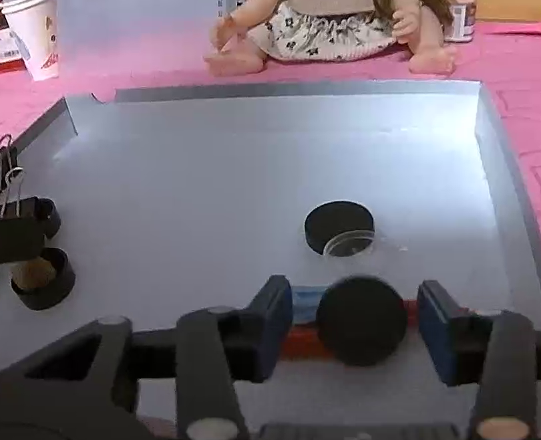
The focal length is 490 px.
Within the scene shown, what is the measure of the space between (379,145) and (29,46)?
42.9 cm

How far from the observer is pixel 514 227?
0.197 meters

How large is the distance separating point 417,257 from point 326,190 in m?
0.068

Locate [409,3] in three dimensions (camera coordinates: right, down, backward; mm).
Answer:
(110, -178, -371)

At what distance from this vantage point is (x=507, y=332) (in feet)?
0.268

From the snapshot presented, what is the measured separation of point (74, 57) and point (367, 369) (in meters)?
0.470

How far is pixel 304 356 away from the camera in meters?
0.187

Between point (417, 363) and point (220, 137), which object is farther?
point (220, 137)

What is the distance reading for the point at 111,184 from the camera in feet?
0.986

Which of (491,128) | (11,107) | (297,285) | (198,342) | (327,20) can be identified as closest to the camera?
(198,342)

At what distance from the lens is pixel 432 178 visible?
0.857ft

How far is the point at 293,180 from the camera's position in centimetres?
27.7

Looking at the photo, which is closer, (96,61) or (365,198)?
(365,198)

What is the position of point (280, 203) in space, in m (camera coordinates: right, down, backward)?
(0.005, -0.009, -0.263)

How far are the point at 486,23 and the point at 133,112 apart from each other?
0.346 metres

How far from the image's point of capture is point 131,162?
31.5 cm

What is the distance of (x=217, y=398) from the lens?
69 millimetres

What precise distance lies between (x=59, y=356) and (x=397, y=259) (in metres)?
0.168

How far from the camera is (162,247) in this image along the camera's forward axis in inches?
9.87

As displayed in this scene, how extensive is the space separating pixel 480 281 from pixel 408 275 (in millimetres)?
32

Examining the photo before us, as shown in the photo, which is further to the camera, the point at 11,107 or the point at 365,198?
the point at 11,107

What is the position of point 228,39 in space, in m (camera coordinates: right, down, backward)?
(-0.040, -0.157, -0.421)

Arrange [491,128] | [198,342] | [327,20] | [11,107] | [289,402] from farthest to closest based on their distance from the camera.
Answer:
[11,107] → [327,20] → [491,128] → [289,402] → [198,342]
